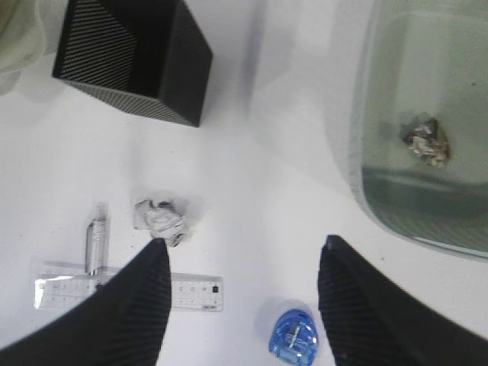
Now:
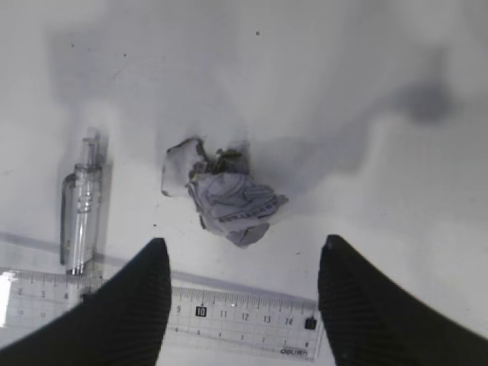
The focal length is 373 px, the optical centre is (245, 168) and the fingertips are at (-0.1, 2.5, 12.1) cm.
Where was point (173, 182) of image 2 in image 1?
[139, 221]
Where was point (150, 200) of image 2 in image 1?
[129, 233]
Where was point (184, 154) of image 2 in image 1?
[143, 207]
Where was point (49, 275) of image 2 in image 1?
[79, 276]
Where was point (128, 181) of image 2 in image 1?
[118, 226]
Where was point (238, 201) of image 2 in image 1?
[164, 219]
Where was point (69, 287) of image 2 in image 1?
[89, 281]
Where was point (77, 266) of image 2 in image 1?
[93, 270]
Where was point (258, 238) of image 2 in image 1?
[179, 241]
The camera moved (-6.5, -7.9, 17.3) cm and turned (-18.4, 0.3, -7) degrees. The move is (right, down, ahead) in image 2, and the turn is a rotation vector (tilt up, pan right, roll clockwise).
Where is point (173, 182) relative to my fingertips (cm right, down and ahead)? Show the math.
Same point in image 1: (139, 221)
Lens distortion: small
Corrected for the turn = (139, 221) rotated by (18.4, -0.3, 7) degrees = (137, 87)
Shift in y = 87 − 182 = -95 px
Pixels from centre = 87 − 168 = -81 px
Depth = (focal length × move down − pixels from centre × move ahead) ÷ shift = (373 × (-7.9) − (-81) × 17.3) ÷ (-95) = (-2946.7 − (-1401.3)) ÷ (-95) = -1545.4 ÷ (-95) = 16.3 cm
Right of the camera = (x − centre x) × depth ÷ focal length = (173 − 245) × 16.3 ÷ 373 = -3.1 cm
Down from the camera = (y − centre y) × depth ÷ focal length = (182 − 168) × 16.3 ÷ 373 = 0.6 cm
From the fingertips = (right, down, depth) − fingertips = (-3.1, 0.6, 16.3) − (-0.1, 2.5, 12.1) = (-3.0, -1.9, 4.2) cm
Would closing now pinch that exact spot? no
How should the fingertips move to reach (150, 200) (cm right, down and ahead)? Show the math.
Same point in image 1: (129, 233)
Lens distortion: small
Corrected for the turn = (129, 233) rotated by (18.4, -0.3, 7) degrees = (127, 98)
Shift in y = 98 − 200 = -102 px
Pixels from centre = 98 − 168 = -70 px
Depth = (focal length × move down − pixels from centre × move ahead) ÷ shift = (373 × (-7.9) − (-70) × 17.3) ÷ (-102) = (-2946.7 − (-1211)) ÷ (-102) = -1735.7 ÷ (-102) = 17.0 cm
Right of the camera = (x − centre x) × depth ÷ focal length = (150 − 245) × 17.0 ÷ 373 = -4.3 cm
Down from the camera = (y − centre y) × depth ÷ focal length = (200 − 168) × 17.0 ÷ 373 = 1.5 cm
From the fingertips = (right, down, depth) − fingertips = (-4.3, 1.5, 17.0) − (-0.1, 2.5, 12.1) = (-4.2, -1.0, 4.9) cm
Would closing now pinch that exact spot? no
